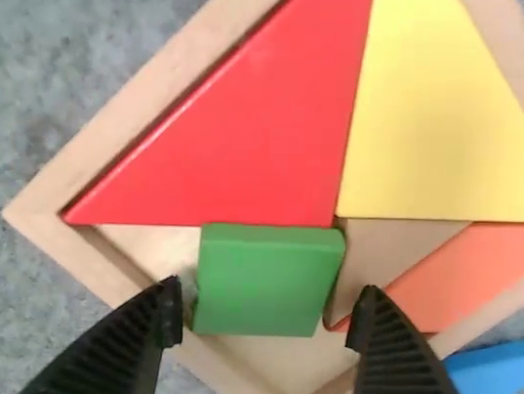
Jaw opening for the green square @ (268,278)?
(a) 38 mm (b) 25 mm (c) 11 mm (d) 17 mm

(a) 38 mm

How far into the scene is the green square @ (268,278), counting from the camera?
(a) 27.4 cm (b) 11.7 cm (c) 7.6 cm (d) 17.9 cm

(b) 11.7 cm

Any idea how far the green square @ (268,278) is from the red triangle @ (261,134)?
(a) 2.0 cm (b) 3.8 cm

(b) 3.8 cm

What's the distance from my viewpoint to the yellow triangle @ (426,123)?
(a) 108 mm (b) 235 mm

(a) 108 mm

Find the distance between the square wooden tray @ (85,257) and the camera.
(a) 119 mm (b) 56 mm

(a) 119 mm

